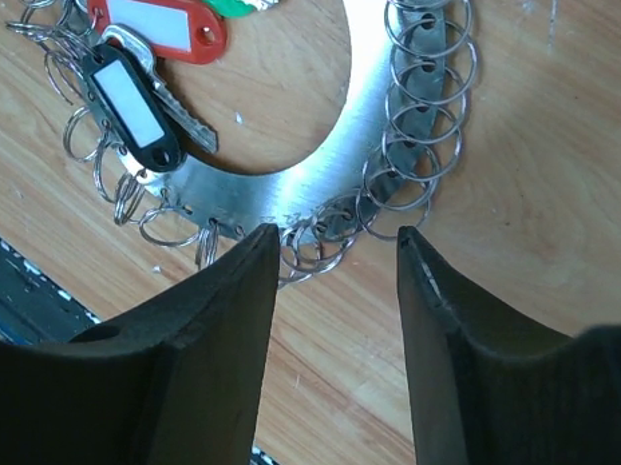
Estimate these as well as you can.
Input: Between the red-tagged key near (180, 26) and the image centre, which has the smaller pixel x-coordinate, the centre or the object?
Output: the object
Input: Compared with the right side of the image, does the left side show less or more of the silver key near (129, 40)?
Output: more
